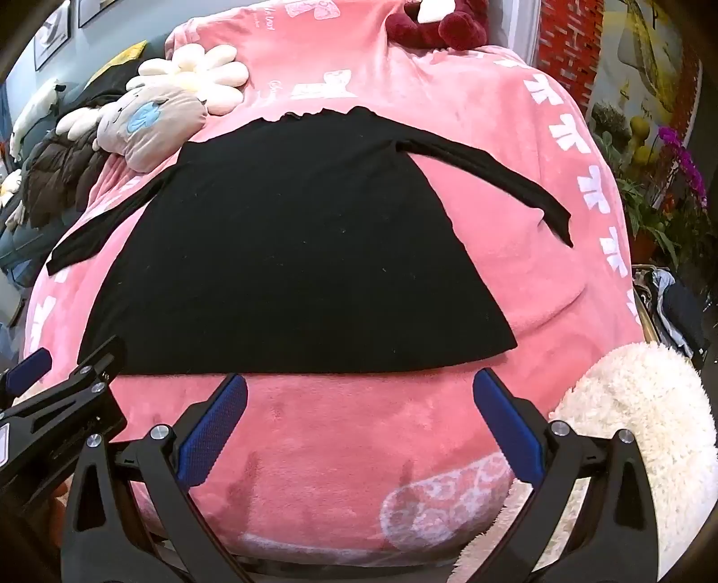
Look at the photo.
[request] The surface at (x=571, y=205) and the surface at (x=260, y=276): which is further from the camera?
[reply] the surface at (x=571, y=205)
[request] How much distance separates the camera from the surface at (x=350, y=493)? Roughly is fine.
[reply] about 15 centimetres
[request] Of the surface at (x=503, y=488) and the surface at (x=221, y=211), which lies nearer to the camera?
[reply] the surface at (x=503, y=488)
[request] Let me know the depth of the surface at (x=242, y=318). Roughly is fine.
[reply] about 20 centimetres
